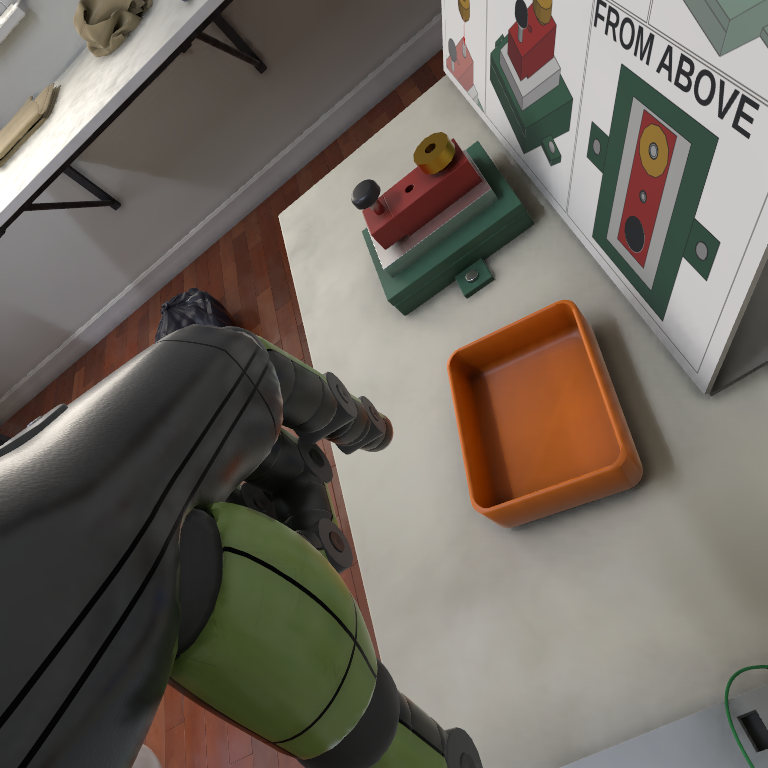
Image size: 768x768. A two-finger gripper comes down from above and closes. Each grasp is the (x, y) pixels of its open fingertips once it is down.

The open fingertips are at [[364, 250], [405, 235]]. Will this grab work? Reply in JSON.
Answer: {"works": false, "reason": "slips"}

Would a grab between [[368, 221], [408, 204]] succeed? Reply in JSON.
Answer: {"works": true}

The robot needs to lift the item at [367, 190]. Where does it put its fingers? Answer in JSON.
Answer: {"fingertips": [[366, 238], [409, 196]]}

